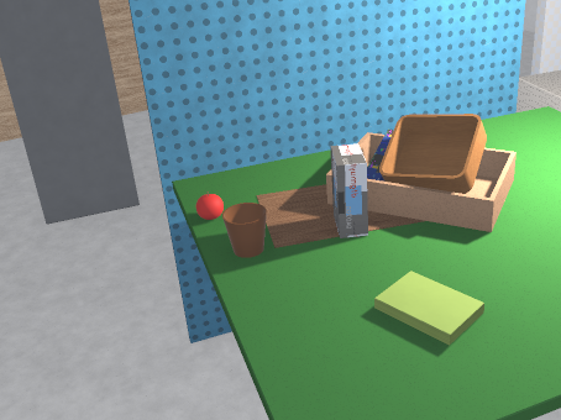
- Where along the depth axis is the bin @ column 435, row 151, counting from the camera?
- 150 cm
- Is the box @ column 429, row 306 nearer than 50 cm to the camera or not? Write 1 for yes and 0 for no.
- 0
- please estimate depth for the cup @ column 246, row 234
- 133 cm
- Quick one: depth of the spot at column 368, row 150?
- 169 cm
- Work out how far the spot at column 494, row 138 is from the spot at column 336, row 117.
- 47 cm
